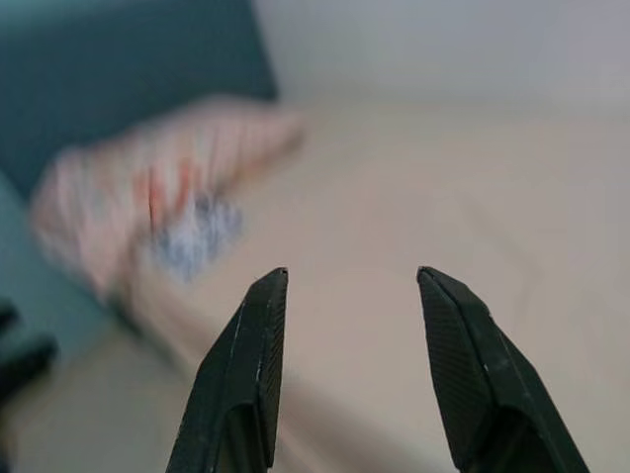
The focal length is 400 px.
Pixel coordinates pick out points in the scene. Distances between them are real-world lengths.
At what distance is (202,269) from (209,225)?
0.111 m

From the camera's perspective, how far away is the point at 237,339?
79 millimetres

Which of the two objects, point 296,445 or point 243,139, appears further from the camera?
point 243,139

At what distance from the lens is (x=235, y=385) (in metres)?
0.070

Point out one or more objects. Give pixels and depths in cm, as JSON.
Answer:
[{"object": "pillow", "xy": [166, 182], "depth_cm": 87.4}]

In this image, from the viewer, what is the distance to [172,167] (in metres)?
0.897

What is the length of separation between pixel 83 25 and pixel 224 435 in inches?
45.92

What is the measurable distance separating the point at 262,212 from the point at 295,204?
0.237 ft

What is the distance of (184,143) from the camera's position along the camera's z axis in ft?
3.082

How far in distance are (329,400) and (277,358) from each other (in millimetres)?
436

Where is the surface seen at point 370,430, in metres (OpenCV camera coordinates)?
(0.062, 0.218, 0.452)

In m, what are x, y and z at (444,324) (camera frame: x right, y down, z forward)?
(0.029, 0.020, 0.091)

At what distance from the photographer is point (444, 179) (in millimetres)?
798

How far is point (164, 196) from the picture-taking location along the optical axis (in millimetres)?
860

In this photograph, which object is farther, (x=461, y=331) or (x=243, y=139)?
(x=243, y=139)

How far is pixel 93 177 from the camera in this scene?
0.872m

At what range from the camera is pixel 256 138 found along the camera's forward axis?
99.3cm

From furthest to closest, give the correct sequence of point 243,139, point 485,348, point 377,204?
1. point 243,139
2. point 377,204
3. point 485,348
